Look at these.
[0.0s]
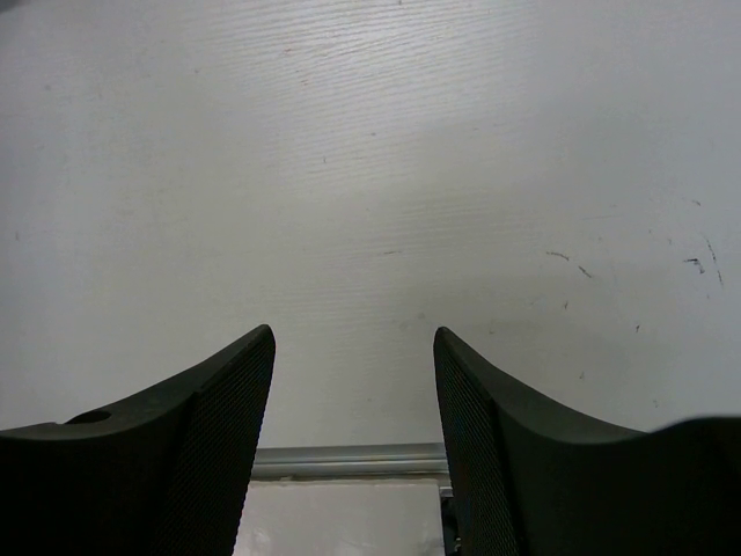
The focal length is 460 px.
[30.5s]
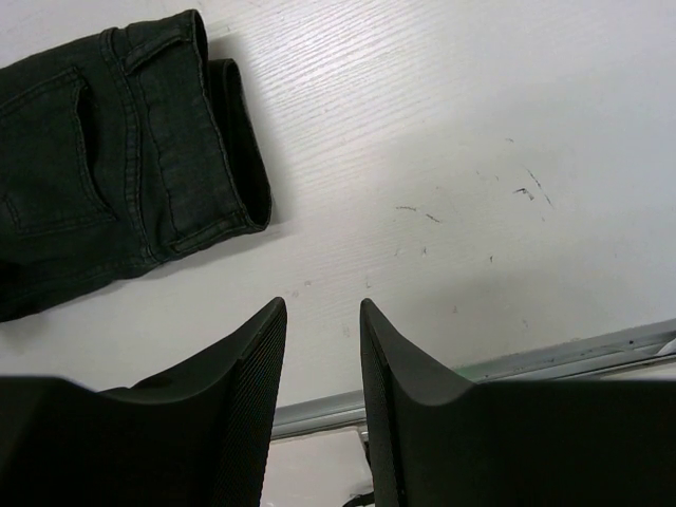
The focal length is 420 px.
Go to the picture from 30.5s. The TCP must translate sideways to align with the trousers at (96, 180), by 170 mm left.
